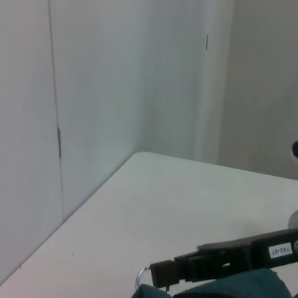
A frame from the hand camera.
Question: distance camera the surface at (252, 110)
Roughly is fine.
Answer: 1.43 m

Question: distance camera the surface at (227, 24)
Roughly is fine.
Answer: 1.32 m

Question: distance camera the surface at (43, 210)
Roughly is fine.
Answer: 0.58 m

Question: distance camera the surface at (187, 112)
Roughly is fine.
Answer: 1.11 m

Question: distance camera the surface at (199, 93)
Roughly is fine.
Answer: 1.17 m

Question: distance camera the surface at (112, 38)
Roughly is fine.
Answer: 0.66 m

